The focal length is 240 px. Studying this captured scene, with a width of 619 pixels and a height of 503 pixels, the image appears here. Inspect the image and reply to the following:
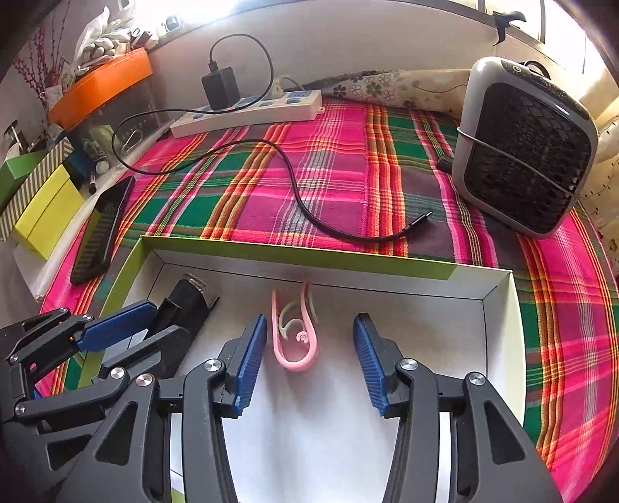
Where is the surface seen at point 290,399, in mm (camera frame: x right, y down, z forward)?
(-9, 73, 109)

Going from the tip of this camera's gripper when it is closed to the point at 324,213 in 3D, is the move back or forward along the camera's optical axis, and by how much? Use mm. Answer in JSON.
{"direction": "forward", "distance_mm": 50}

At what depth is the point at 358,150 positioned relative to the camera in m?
0.23

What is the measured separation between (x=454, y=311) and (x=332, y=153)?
0.615ft

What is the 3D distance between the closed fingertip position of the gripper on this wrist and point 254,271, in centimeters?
4.8

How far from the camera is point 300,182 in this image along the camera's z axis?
204 millimetres

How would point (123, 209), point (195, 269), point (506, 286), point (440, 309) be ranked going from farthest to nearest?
point (123, 209), point (195, 269), point (440, 309), point (506, 286)

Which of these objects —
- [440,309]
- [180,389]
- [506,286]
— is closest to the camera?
[180,389]

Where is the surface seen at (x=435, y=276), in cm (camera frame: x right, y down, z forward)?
(6.7, 0.9, 11.2)

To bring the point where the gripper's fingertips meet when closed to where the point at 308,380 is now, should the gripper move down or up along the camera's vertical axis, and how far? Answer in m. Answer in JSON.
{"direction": "down", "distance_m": 0.027}

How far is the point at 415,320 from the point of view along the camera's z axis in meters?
0.12

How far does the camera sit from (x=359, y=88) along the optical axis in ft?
0.97

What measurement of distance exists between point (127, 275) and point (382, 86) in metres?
0.39

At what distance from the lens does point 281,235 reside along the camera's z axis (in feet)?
0.56

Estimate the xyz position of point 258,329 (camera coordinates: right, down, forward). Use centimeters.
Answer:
(-2.3, 3.3, 10.8)

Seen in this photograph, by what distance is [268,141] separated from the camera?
261mm

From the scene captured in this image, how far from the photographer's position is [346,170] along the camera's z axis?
0.686 ft

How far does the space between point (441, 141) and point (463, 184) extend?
0.407ft

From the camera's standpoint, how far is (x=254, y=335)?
10.1 cm

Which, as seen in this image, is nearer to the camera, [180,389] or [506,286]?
[180,389]

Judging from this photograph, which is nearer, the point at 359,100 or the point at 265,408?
the point at 265,408

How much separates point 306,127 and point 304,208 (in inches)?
6.19

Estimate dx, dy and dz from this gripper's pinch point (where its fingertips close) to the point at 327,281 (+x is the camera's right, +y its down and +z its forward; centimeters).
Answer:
(1.1, -2.4, 0.8)

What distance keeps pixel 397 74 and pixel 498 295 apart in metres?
0.33

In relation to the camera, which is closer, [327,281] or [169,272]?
[327,281]

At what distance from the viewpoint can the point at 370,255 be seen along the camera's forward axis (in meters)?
0.11

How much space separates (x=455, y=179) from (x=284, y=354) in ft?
0.61
